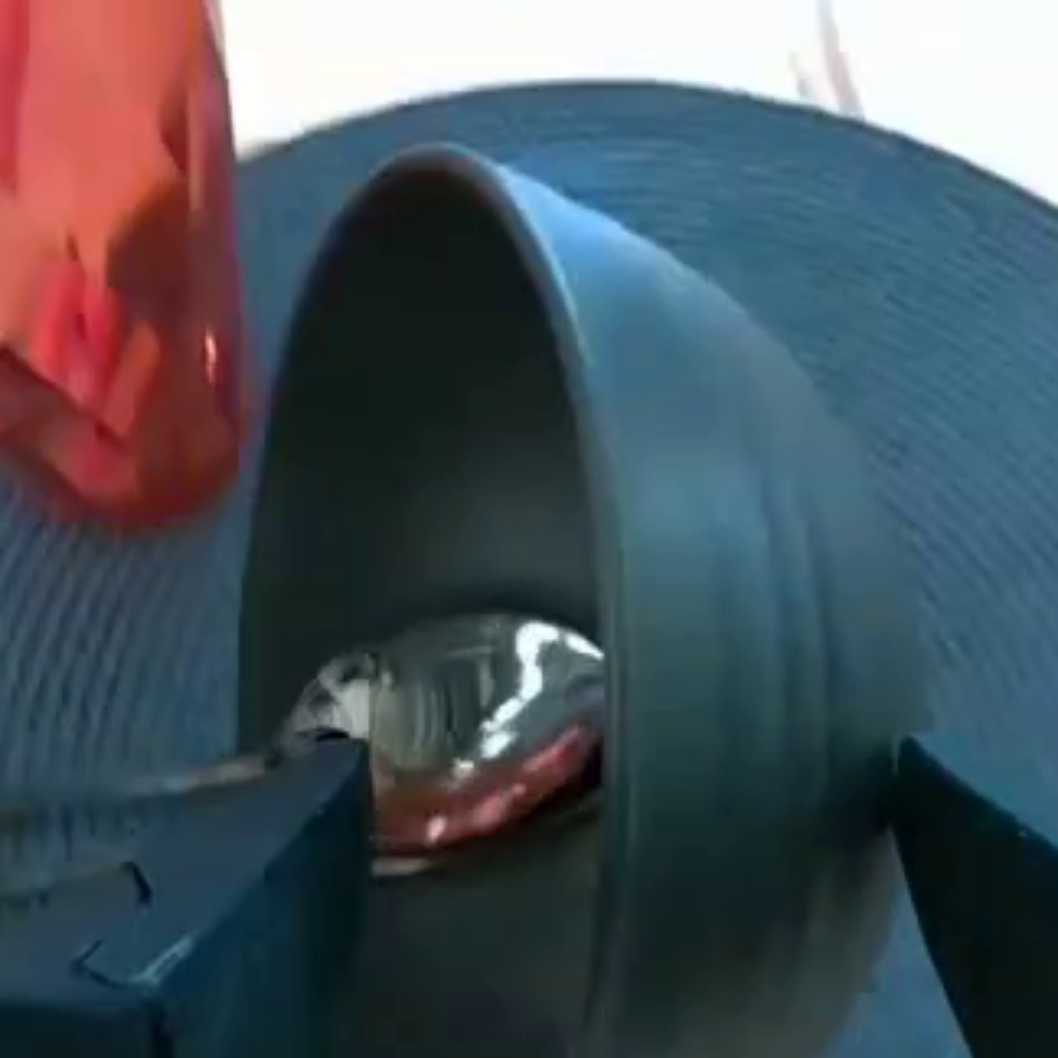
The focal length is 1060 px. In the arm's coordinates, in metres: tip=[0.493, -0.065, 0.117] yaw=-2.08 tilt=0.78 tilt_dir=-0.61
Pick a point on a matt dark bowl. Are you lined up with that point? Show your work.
Matt dark bowl: pixel (664, 700)
Where the gripper would land, going straight down: (606, 781)
Error right in the picture ≈ 0.000 m
Error up in the picture ≈ 0.000 m
Picture right, in the arm's axes = (cos(yaw), sin(yaw)) = (cos(-2.08), sin(-2.08)) = (-0.487, -0.873)
Picture up, in the arm's axes = (-sin(yaw), cos(yaw)) = (0.873, -0.487)
Move = error right × picture right + error up × picture up = 0.000 × (-0.487, -0.873) + 0.000 × (0.873, -0.487) = (0.000, 0.000) m
New position = tip + move = (0.493, -0.065) + (0.000, 0.000) = (0.493, -0.065) m
Distance to move = √(0.000² + 0.000²) = 0.000 m
Lined up (within 0.02 m)? 0.000 < 0.02, so yes
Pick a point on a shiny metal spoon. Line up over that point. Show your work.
Shiny metal spoon: pixel (452, 716)
Where the gripper would land, going straight down: (606, 781)
Error right in the picture ≈ -0.015 m
Error up in the picture ≈ 0.015 m
Picture right, in the arm's axes = (cos(yaw), sin(yaw)) = (cos(-2.08), sin(-2.08)) = (-0.487, -0.873)
Picture up, in the arm's axes = (-sin(yaw), cos(yaw)) = (0.873, -0.487)
Move = error right × picture right + error up × picture up = -0.015 × (-0.487, -0.873) + 0.015 × (0.873, -0.487) = (0.020, 0.006) m
New position = tip + move = (0.493, -0.065) + (0.020, 0.006) = (0.513, -0.059) m
Distance to move = √(0.020² + 0.006²) = 0.021 m
Already lined up (within 0.02 m)? 0.021 ≥ 0.02, so no
